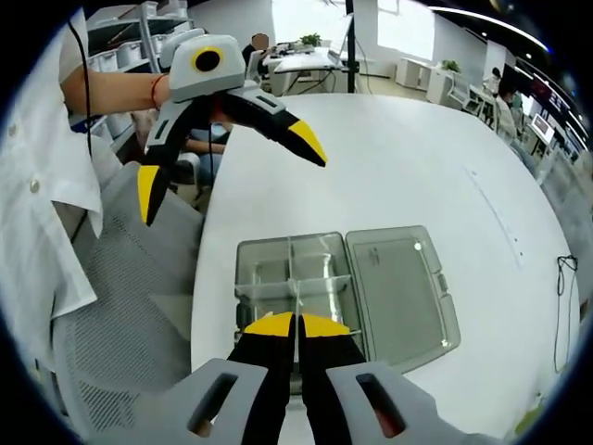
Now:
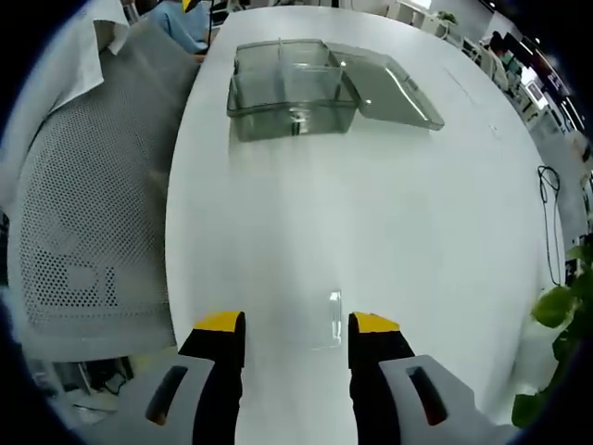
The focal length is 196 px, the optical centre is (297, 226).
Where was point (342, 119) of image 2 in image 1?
hidden
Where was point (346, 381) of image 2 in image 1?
out of view
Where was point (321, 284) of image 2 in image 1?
out of view
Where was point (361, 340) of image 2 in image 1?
on the gripper
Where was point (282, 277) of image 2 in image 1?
out of view
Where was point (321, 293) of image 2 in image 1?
out of view
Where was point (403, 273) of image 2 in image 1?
out of view
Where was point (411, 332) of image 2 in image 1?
out of view
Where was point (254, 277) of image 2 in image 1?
out of view
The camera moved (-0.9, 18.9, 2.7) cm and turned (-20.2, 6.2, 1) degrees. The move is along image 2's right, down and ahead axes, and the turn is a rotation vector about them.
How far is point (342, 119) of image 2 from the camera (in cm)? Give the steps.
Match in image 1: hidden, so can't triangulate
Depth ≈ 15.8 cm
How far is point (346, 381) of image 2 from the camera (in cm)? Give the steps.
Match in image 1: out of view, so can't triangulate
Depth ≈ 12.4 cm
